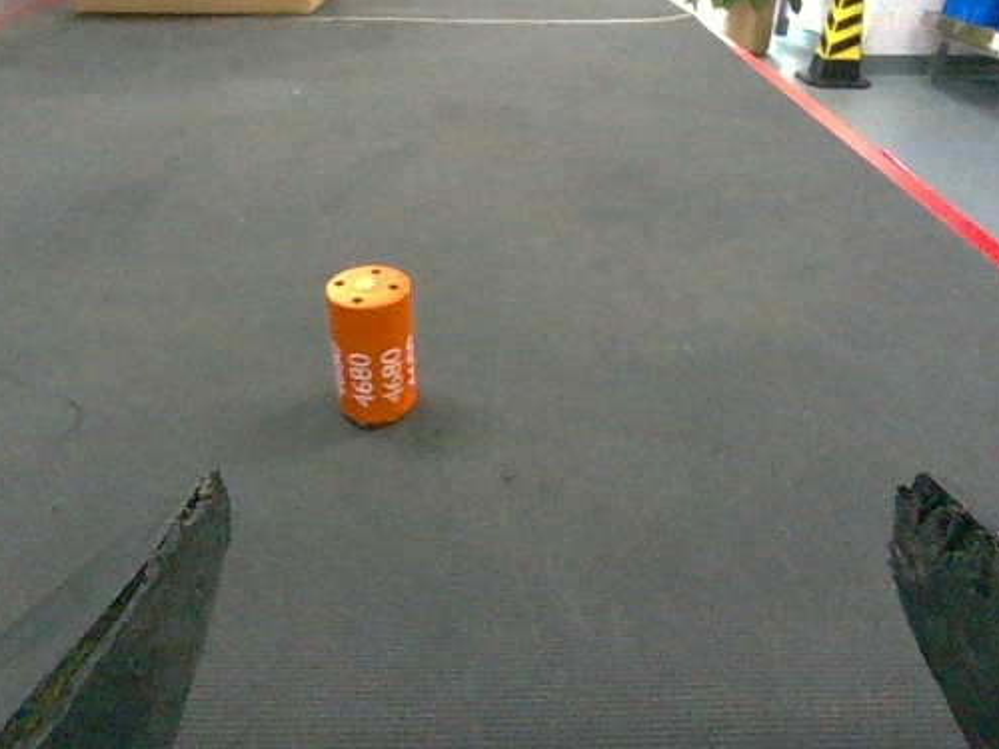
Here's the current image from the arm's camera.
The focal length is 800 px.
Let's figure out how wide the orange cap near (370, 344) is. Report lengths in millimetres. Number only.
43
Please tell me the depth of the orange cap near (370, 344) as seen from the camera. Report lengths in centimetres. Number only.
41
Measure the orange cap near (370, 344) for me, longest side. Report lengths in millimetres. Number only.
87
